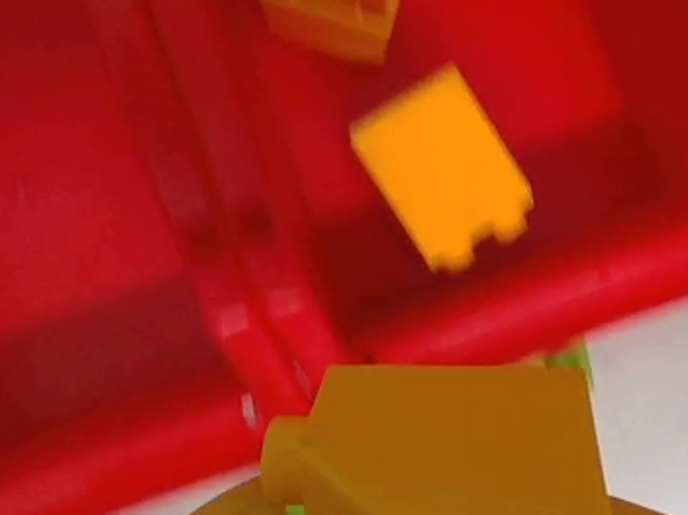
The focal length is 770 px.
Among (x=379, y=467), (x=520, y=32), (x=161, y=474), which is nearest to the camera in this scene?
(x=379, y=467)

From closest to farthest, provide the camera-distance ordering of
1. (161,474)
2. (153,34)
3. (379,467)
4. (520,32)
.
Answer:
(379,467) → (153,34) → (161,474) → (520,32)

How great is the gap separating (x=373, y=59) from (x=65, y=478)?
0.13 m

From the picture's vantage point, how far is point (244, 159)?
0.479 ft

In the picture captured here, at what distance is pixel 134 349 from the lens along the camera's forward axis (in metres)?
0.22

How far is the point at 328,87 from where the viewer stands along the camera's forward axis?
8.64 inches

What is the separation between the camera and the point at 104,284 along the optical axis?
0.732 ft

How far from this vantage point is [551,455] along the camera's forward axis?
0.07 m

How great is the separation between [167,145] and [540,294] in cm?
9.1

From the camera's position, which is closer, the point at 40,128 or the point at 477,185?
the point at 477,185

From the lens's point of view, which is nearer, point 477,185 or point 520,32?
point 477,185

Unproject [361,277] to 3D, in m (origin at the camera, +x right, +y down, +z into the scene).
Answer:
(0.005, 0.006, 0.221)

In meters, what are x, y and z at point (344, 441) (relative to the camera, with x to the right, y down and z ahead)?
(0.000, 0.018, 0.077)

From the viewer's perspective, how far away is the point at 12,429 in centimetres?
22.6

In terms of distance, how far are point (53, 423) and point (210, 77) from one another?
0.13 metres

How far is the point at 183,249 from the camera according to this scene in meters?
0.15

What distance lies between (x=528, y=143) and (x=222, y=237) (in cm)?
10.9

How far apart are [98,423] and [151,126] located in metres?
0.08

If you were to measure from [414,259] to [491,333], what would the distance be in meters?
0.04

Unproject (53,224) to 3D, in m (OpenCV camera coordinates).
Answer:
(-0.079, -0.009, 0.223)

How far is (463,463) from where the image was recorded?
7.2 cm

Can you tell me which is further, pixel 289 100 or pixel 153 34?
pixel 289 100

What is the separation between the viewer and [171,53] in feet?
0.48
